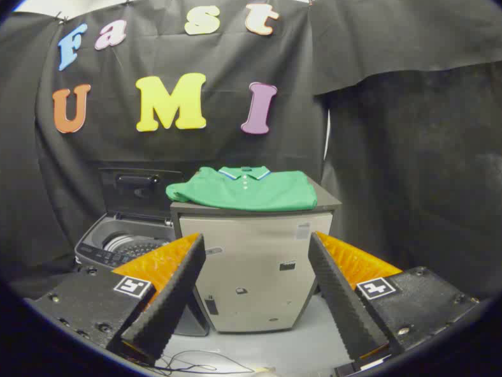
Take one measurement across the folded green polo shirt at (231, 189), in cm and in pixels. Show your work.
True size ~ 36.7 cm
Opposite edges: (166, 189), (314, 189)
Size in pixels = 314 - 166 = 148 px
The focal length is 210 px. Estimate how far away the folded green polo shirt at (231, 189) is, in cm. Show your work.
Distance = focal length * true size / size in pixels = 210 * 36.7 / 148 = 52.1 cm
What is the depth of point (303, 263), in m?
0.50
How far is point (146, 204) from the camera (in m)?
0.67
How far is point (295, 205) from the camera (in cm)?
44.7
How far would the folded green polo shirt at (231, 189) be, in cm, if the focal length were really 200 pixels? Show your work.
Distance = focal length * true size / size in pixels = 200 * 36.7 / 148 = 49.6 cm
